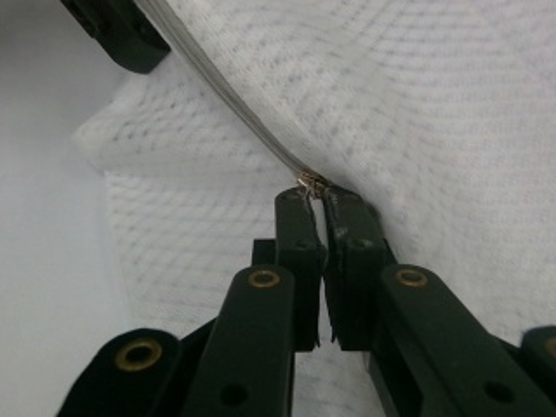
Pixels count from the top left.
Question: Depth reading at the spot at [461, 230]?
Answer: ~9.4 cm.

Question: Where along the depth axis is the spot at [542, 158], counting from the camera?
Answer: ~11.4 cm.

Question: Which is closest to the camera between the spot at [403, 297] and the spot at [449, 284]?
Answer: The spot at [403, 297].

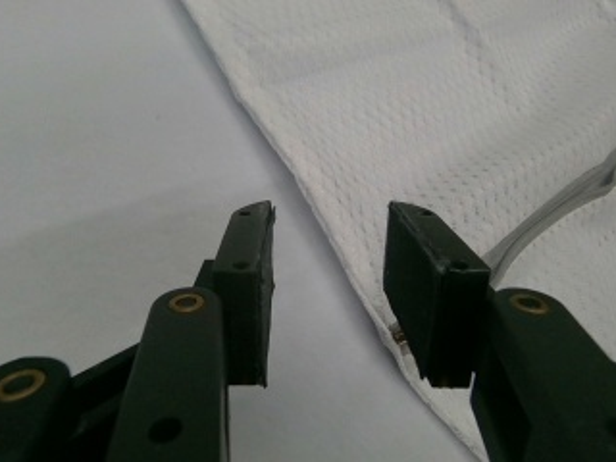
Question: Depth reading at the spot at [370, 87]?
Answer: ~19.6 cm.

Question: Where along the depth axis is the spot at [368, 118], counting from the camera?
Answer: ~18.9 cm.

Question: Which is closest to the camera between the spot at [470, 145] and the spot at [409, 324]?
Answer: The spot at [409, 324].

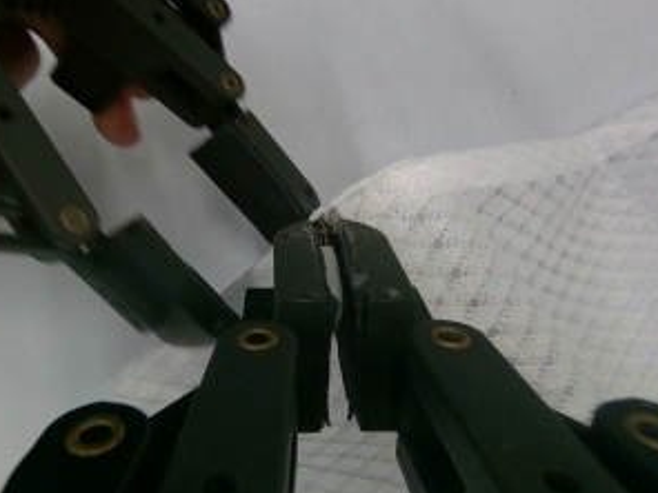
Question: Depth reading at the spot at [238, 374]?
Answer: ~6.2 cm.

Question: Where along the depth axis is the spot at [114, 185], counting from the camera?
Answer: ~19.6 cm.

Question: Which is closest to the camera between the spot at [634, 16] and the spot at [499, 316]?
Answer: The spot at [499, 316].

